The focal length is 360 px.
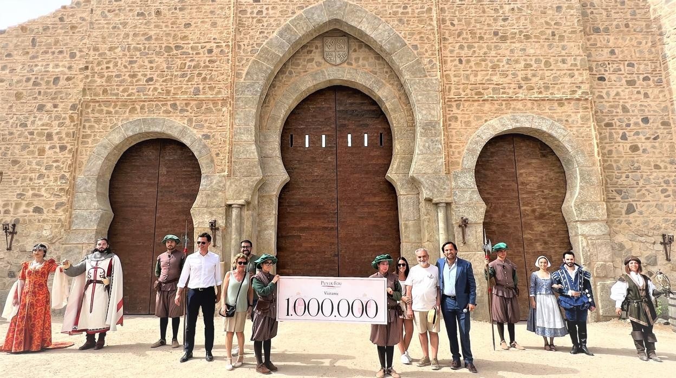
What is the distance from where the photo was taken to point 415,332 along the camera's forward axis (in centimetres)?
704

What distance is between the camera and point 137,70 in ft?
28.0

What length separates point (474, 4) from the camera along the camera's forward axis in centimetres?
879

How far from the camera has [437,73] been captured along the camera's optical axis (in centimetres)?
847

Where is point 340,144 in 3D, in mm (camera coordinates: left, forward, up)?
(-60, 8875, 1089)

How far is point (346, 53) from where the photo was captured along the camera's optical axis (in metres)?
8.87

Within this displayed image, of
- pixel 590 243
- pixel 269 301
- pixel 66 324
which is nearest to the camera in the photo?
pixel 269 301

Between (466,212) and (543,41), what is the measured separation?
4.63 metres

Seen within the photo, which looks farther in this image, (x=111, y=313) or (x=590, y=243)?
(x=590, y=243)

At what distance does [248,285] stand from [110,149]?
5.59m

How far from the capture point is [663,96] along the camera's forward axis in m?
8.45

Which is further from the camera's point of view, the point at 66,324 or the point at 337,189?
the point at 337,189

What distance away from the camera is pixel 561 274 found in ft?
18.2

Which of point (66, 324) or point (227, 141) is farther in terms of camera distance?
point (227, 141)

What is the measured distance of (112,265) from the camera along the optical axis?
5793 millimetres

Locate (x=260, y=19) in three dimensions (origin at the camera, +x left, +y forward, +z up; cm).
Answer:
(186, 868, 408)

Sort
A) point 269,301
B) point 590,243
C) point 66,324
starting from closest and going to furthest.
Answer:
point 269,301, point 66,324, point 590,243

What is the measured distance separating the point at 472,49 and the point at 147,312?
9.63m

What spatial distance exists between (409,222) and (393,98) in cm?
300

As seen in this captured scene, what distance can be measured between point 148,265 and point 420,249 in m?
6.43

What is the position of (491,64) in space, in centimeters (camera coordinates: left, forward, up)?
(-363, 852, 295)

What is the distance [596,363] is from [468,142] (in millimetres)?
4743

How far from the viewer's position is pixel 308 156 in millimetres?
8828
